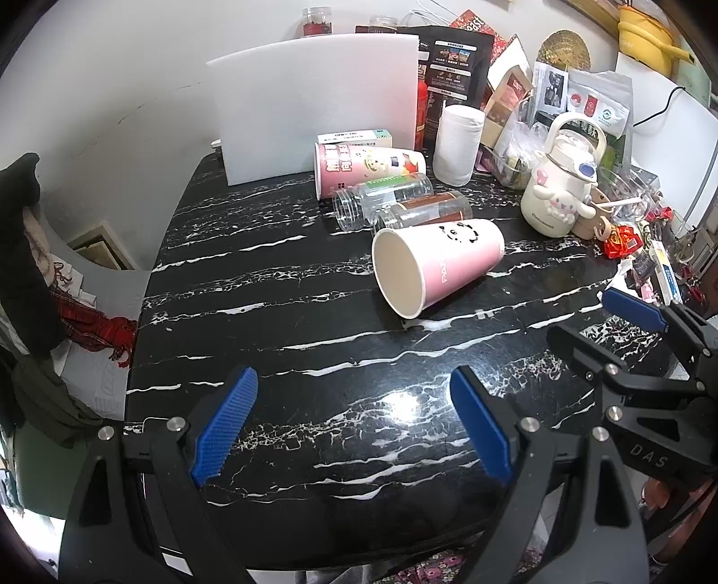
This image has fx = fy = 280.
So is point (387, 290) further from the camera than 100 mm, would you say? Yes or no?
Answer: yes
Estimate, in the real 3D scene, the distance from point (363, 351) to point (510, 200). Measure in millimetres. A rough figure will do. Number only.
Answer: 382
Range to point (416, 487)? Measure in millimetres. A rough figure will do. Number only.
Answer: 186
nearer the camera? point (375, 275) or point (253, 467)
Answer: point (253, 467)
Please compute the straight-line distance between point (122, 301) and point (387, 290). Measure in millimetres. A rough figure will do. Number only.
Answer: 841
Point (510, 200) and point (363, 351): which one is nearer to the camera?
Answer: point (363, 351)
